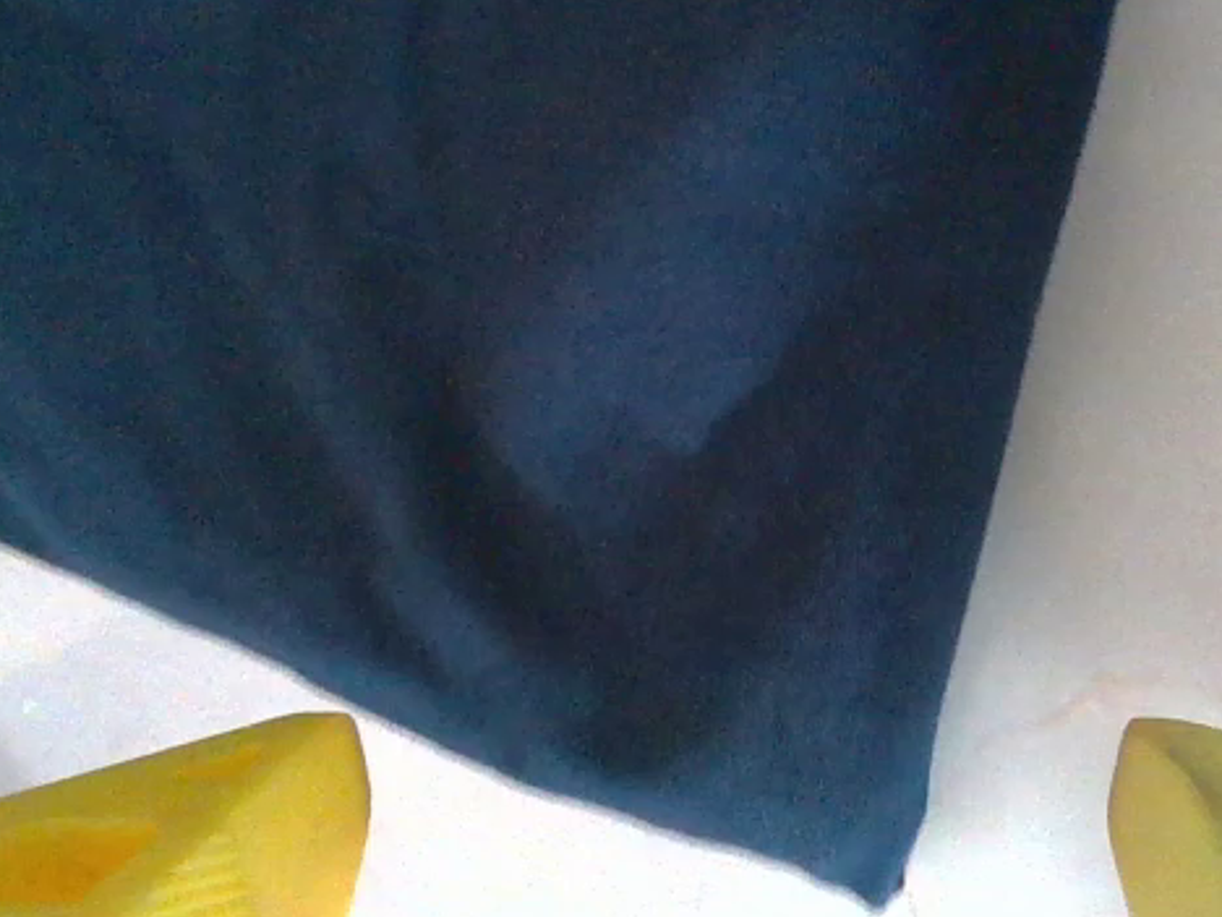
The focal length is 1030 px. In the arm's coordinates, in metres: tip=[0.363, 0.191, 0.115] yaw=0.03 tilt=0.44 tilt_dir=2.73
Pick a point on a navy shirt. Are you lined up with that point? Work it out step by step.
Navy shirt: pixel (497, 296)
Where the gripper would land: (947, 467)
Offset right in the picture: about -0.092 m
Offset up in the picture: about 0.021 m
Picture right, in the arm's axes = (cos(yaw), sin(yaw)) = (cos(0.03), sin(0.03)) = (1.000, 0.030)
Picture up, in the arm's axes = (-sin(yaw), cos(yaw)) = (-0.030, 1.000)
Move = offset right * picture right + offset up * picture up = -0.092 * (1.000, 0.030) + 0.021 * (-0.030, 1.000) = (-0.093, 0.018) m
Goal = tip + move = (0.363, 0.191) + (-0.093, 0.018) = (0.270, 0.209) m
Length of the move = sqrt((-0.093)^2 + 0.018^2) = 0.095 m
Lined up (within 0.02 m)? 0.095 >= 0.02, so no
